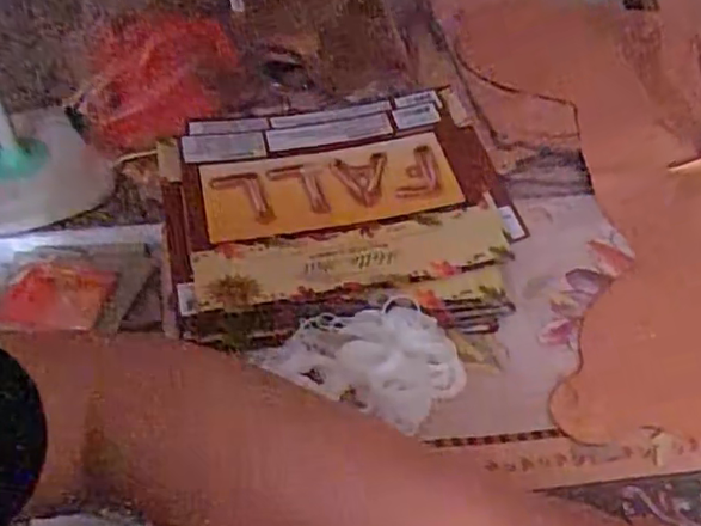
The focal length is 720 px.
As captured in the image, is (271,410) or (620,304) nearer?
(271,410)

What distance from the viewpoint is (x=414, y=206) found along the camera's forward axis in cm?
47.9

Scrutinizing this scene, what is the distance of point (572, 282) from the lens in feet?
1.57

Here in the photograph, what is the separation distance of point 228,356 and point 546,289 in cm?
21.2

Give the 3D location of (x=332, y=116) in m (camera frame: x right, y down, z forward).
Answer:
(-0.013, -0.109, 0.541)

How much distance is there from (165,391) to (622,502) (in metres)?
0.24

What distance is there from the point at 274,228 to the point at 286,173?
0.05 metres

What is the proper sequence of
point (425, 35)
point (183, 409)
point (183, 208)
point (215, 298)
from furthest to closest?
point (425, 35), point (183, 208), point (215, 298), point (183, 409)

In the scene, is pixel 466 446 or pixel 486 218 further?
pixel 486 218

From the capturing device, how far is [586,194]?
523mm

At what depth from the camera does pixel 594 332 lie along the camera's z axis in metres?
0.46

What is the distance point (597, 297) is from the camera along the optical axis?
0.47 metres

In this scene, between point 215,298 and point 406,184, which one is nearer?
point 215,298

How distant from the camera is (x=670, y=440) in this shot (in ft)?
1.33

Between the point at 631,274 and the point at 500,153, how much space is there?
0.13 meters

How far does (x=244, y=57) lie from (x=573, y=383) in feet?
1.28

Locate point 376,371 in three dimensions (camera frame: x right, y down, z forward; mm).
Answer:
(15, 60, 403)

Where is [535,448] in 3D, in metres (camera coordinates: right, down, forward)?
(0.102, 0.103, 0.400)

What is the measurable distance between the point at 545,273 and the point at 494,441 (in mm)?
133

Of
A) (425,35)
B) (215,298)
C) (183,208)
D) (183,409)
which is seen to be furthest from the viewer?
(425,35)

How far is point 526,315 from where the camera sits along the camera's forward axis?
1.517 feet

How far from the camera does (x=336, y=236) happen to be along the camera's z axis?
18.15 inches

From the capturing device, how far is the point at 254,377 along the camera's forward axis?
0.40 m
